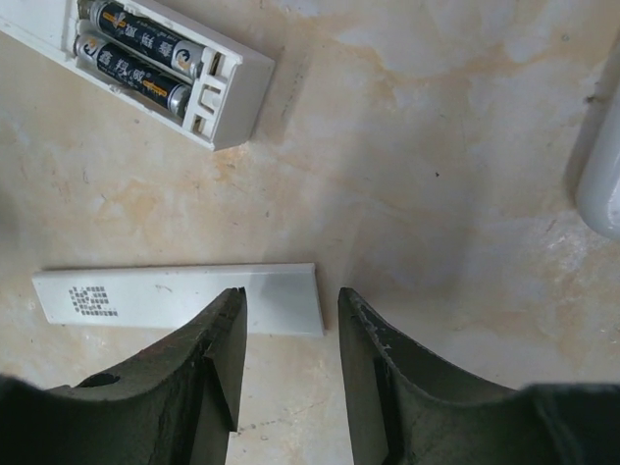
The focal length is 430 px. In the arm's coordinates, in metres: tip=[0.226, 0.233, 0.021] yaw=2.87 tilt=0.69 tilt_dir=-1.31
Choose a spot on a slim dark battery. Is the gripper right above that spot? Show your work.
Slim dark battery: pixel (100, 53)
Where the gripper would land: (298, 288)
Offset right in the picture ≈ -0.056 m
Offset up in the picture ≈ 0.080 m
Picture right, in the arm's axes = (cos(yaw), sin(yaw)) = (cos(2.87), sin(2.87)) = (-0.963, 0.268)
Picture up, in the arm's axes = (-sin(yaw), cos(yaw)) = (-0.268, -0.963)
Move = offset right × picture right + offset up × picture up = -0.056 × (-0.963, 0.268) + 0.080 × (-0.268, -0.963) = (0.032, -0.092) m
Goal = tip + move = (0.226, 0.233) + (0.032, -0.092) = (0.258, 0.141) m
Length of the move = √(0.032² + (-0.092)²) = 0.097 m
Lined up (within 0.02 m)? 0.097 ≥ 0.02, so no
